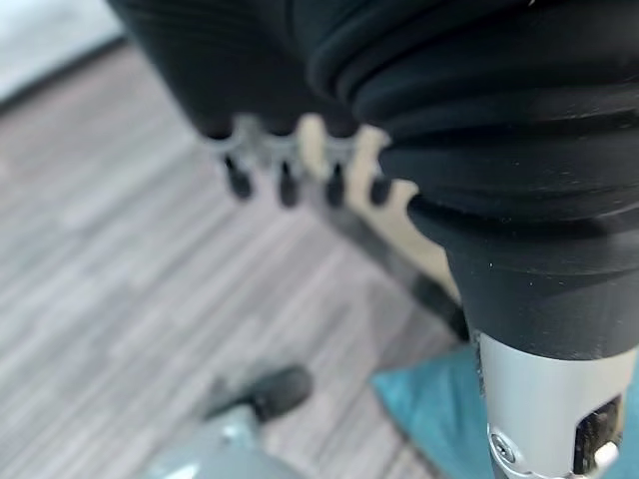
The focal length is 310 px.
**Can you tell how far the surface at 133,167 is from the camera? (Unit: centimeters) No need to be exact. Tell me briefly.**
About 64 cm.

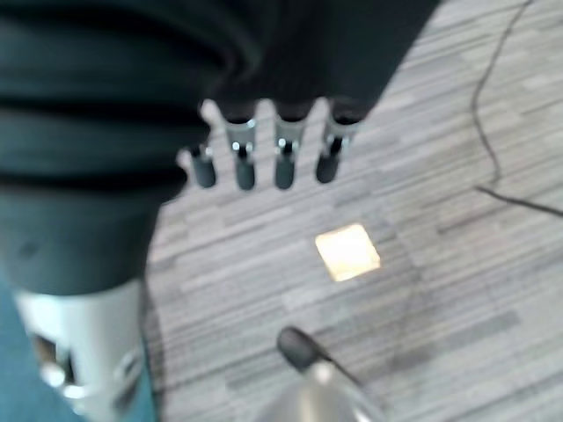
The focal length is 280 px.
**Can you tell how far the surface at 259,264 is from the camera? (Unit: centimeters) No need to be exact. Tell me briefly.**
About 66 cm.

